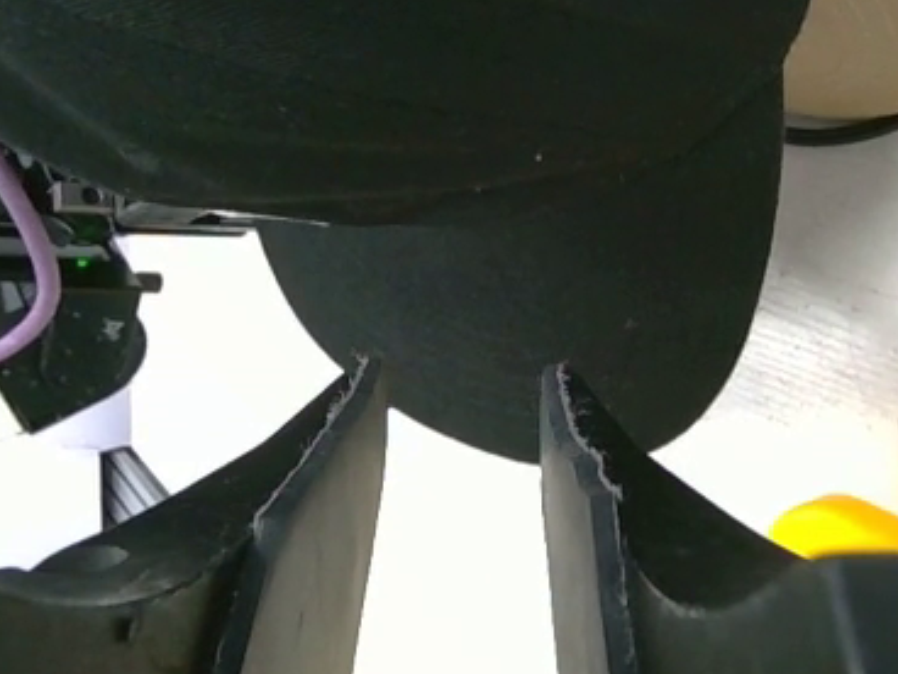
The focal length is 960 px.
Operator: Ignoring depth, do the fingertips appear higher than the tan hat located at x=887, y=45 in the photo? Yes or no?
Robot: no
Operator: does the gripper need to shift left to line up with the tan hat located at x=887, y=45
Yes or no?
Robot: no
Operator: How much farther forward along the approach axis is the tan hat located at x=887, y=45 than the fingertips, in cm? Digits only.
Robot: 9.9
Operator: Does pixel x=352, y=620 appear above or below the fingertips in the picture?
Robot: below
